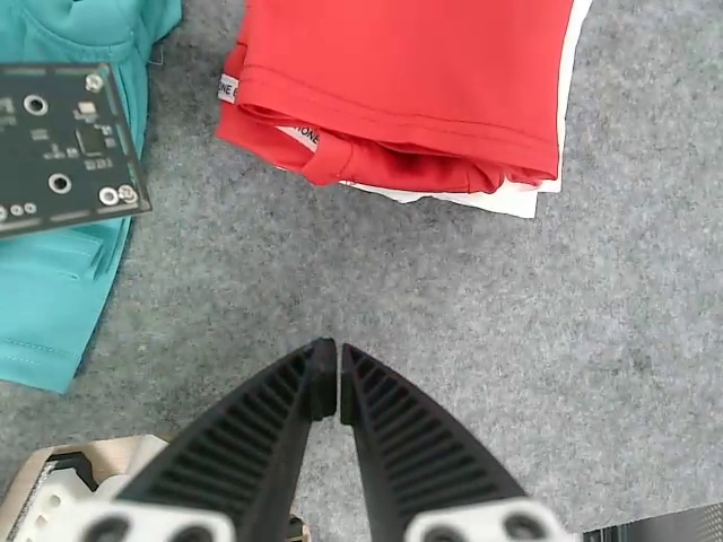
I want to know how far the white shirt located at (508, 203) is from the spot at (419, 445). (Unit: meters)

It's about 0.200 m.

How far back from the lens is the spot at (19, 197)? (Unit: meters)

Looks like 0.112 m.

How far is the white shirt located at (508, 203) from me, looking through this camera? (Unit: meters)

It's 0.270 m away.

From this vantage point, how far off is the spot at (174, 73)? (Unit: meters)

Maybe 0.234 m.

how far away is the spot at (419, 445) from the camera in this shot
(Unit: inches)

The depth is 3.7 in.

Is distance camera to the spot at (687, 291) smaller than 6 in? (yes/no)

No

